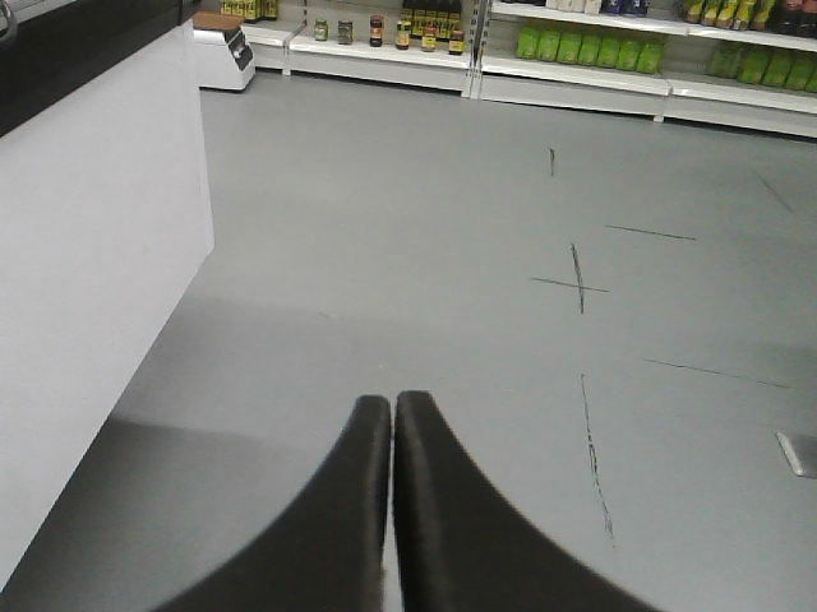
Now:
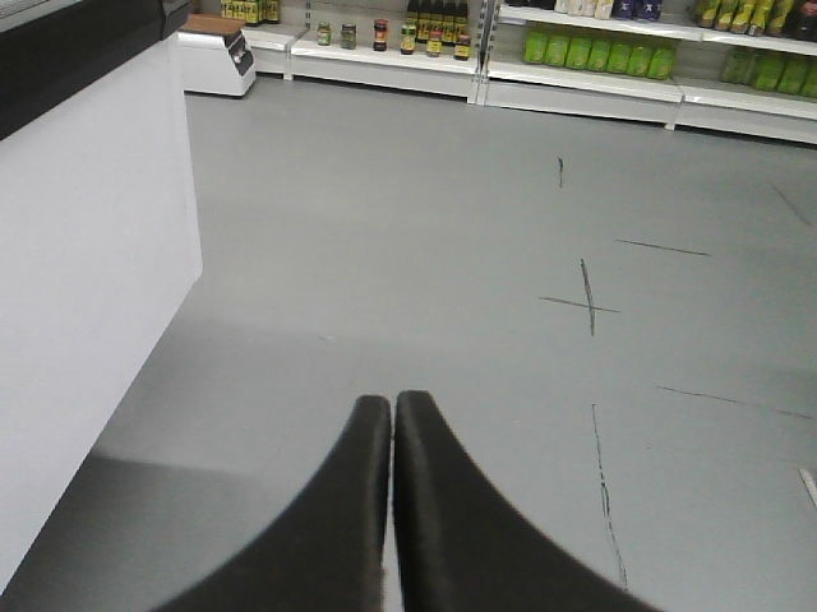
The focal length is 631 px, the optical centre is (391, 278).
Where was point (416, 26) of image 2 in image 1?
[411, 22]
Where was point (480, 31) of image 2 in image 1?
[473, 27]
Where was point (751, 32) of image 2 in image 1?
[735, 27]
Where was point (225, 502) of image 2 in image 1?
[237, 462]
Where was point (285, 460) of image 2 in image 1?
[292, 425]
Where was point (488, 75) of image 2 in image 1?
[481, 70]
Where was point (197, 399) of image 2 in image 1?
[207, 370]
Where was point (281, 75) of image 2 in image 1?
[280, 70]
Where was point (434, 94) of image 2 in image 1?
[430, 89]
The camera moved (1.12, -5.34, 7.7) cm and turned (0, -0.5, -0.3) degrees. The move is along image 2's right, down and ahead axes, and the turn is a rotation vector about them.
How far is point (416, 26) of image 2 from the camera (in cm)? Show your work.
In image 1: (411, 22)
Lens distortion: small
Corrected for the turn = (411, 22) rotated by (0, 0.5, 0.3) degrees = (418, 22)
Disparity in y = 22 - 26 = -4 px, too small to triangulate
Depth: about 320.5 cm
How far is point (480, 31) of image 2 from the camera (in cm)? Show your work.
In image 1: (473, 27)
Lens distortion: small
Corrected for the turn = (473, 27) rotated by (0, 0.5, 0.3) degrees = (480, 27)
Disparity in y = 27 - 31 = -4 px, too small to triangulate
Depth: about 329.2 cm
